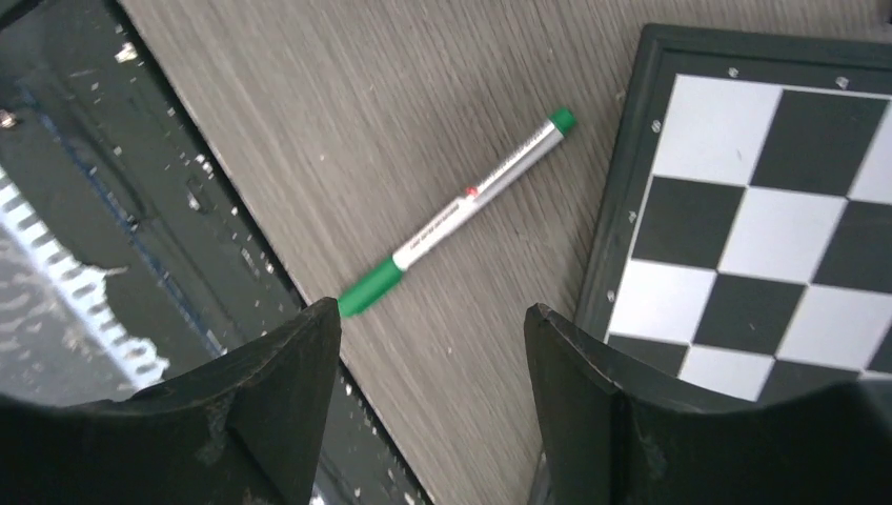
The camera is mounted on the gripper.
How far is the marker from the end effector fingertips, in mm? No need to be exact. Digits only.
85

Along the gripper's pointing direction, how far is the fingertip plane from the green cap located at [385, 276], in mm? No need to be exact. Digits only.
52

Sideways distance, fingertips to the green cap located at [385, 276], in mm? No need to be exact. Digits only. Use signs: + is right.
-23

